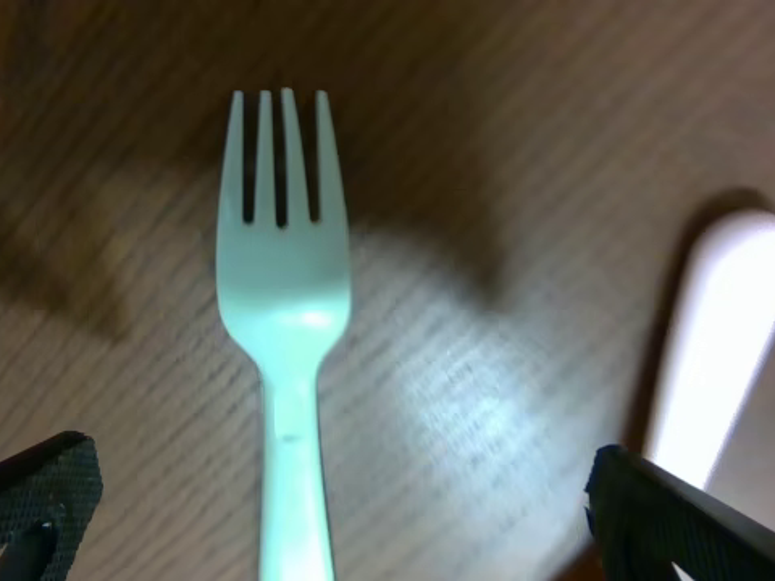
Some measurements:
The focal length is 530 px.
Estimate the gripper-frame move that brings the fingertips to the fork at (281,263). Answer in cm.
1.1 left, then 3.4 up, then 2.1 forward

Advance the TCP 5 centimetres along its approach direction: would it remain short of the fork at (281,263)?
no

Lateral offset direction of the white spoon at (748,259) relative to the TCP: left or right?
right

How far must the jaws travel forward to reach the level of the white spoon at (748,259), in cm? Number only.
3.0

